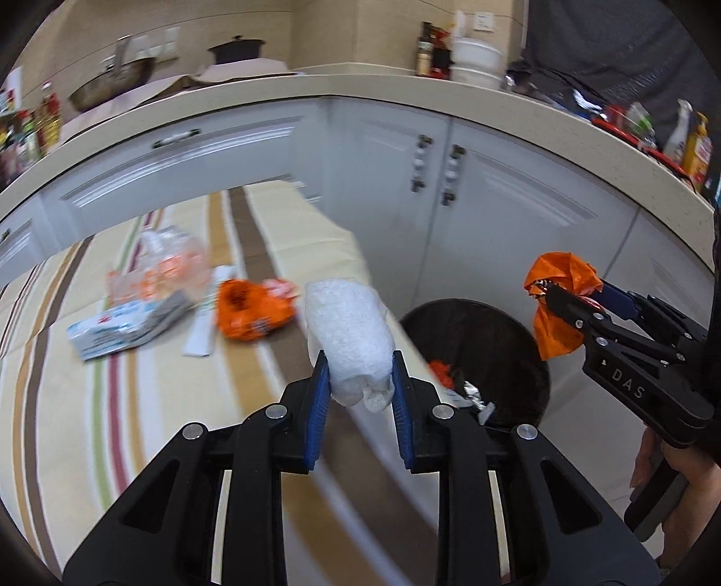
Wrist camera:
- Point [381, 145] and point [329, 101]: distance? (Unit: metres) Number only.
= 0.235
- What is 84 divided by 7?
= It is 12.
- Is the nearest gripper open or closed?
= It is partly closed, with its jaws around a soft white item.
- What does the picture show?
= A gripper holds a white wad over a striped tablecloth in a kitchen, while a second, hand-held gripper holds something orange and crumpled near a black bin.
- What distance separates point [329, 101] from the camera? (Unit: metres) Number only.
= 0.628
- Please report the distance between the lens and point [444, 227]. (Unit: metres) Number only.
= 0.527
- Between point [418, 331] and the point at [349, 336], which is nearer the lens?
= point at [349, 336]
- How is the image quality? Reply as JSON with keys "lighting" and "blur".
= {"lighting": "adequate indoor light", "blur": "some, mostly on the table"}
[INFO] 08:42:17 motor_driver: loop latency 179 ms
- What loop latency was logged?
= The logged loop latency was 179 ms.
